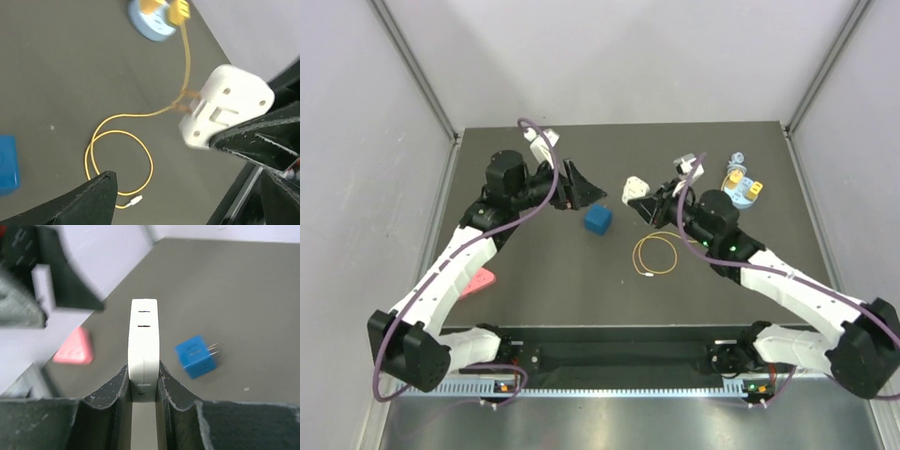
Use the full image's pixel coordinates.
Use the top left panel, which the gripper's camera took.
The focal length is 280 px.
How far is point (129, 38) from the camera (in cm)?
54.6
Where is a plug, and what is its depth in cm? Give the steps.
Pixel: (179, 10)
Edge pixels: (170, 22), (186, 1)
Span in pixels = sqrt((186 - 170)^2 + (22 - 1)^2) = 26 px
True span ≈ 5.5 cm
Distance from the camera = focal length * true span / span in pixels = 280 * 5.5 / 26 = 59.2 cm
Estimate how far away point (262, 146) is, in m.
0.23
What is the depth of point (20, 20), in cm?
41.2
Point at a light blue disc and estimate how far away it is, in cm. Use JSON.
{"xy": [145, 25], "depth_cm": 55.7}
